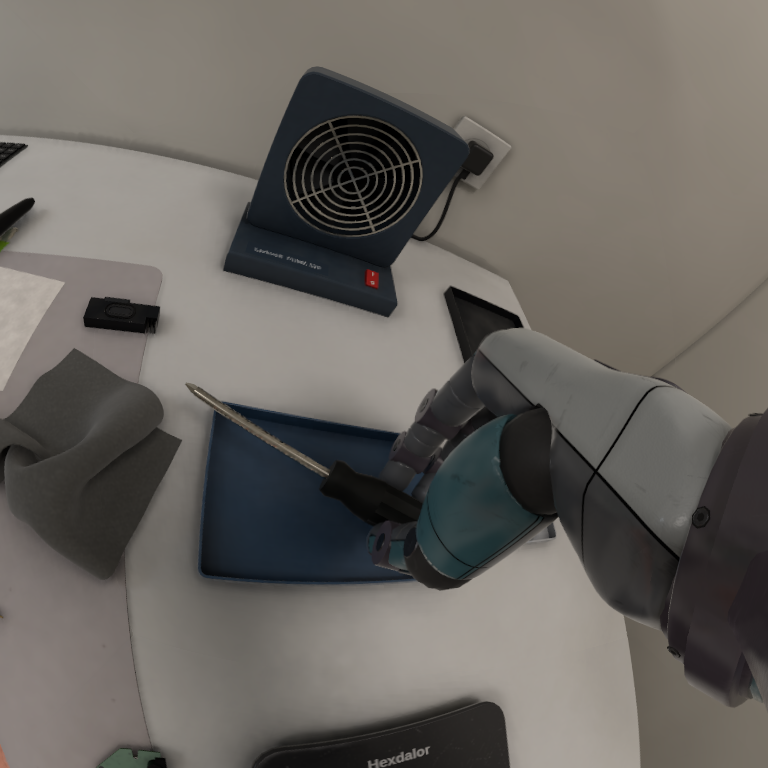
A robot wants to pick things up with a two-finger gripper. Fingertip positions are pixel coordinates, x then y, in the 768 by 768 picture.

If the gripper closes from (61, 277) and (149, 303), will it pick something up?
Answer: No

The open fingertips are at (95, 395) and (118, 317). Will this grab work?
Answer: No

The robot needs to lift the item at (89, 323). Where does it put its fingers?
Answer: [[115, 341], [129, 295]]

